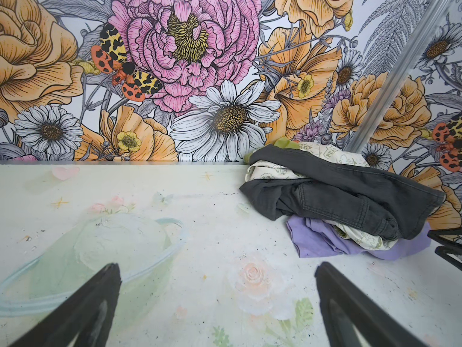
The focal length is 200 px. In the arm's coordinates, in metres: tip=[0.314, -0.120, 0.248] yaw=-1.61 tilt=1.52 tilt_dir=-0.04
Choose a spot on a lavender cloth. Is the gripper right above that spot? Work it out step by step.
Lavender cloth: pixel (316, 240)
Where the gripper would land: below the image
Error right in the image ≈ 0.273 m
Error up in the image ≈ 0.250 m
Image right, in the arm's axes = (cos(yaw), sin(yaw)) = (cos(-1.61), sin(-1.61)) = (-0.039, -0.999)
Image up, in the arm's axes = (-sin(yaw), cos(yaw)) = (0.999, -0.039)
Move = error right × image right + error up × image up = 0.273 × (-0.039, -0.999) + 0.250 × (0.999, -0.039) = (0.239, -0.282) m
Target = tip + move = (0.314, -0.120) + (0.239, -0.282) = (0.553, -0.402) m
Distance to move = √(0.239² + (-0.282)²) = 0.370 m
Lined up (within 0.02 m)? 0.370 ≥ 0.02, so no
